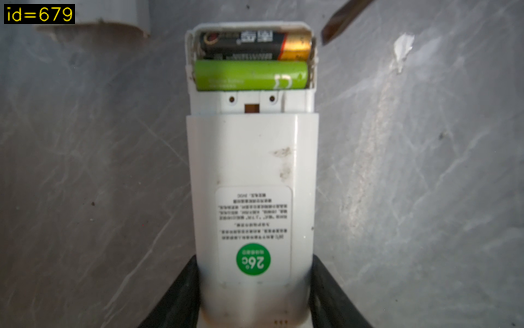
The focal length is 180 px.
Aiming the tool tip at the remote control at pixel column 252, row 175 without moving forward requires 0.0 centimetres left and 4.9 centimetres up.
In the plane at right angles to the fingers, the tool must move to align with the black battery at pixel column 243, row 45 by 0.3 centimetres left and 9.3 centimetres up.
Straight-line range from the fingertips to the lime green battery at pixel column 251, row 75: 8.5 centimetres.
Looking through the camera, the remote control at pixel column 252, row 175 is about 7.5 centimetres away.
